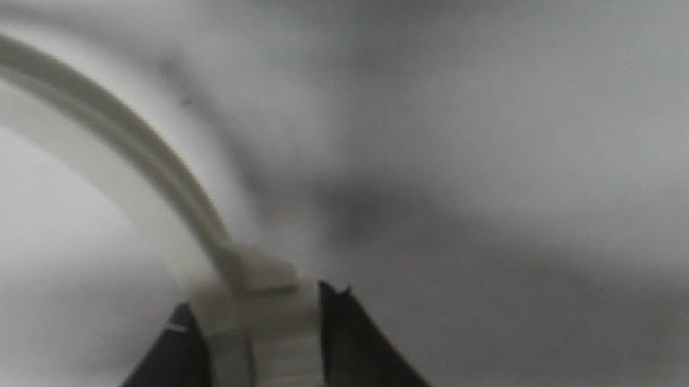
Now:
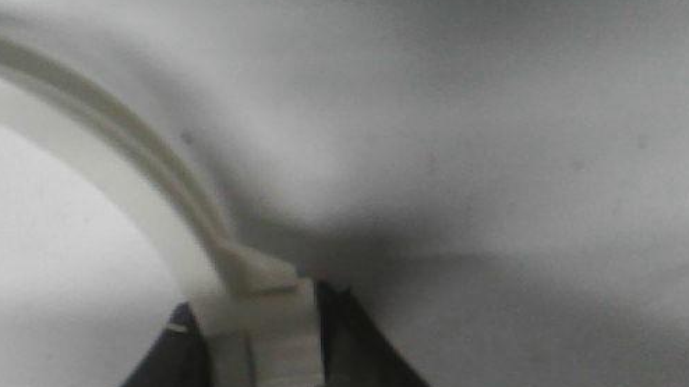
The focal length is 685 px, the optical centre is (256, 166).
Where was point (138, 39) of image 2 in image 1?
out of view
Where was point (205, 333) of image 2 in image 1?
on the gripper
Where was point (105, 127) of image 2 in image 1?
moved
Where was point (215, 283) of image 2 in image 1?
moved
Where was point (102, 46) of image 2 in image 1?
out of view
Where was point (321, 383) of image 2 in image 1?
on the gripper
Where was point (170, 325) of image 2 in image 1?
on the gripper
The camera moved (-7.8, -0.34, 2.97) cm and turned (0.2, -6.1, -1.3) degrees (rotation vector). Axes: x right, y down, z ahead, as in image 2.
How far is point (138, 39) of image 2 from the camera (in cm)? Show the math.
Same point in image 1: out of view, so can't triangulate
Depth ≈ 11.9 cm
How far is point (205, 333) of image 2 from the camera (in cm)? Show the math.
Same point in image 1: it moves with the camera, so can't triangulate
Depth ≈ 10.3 cm
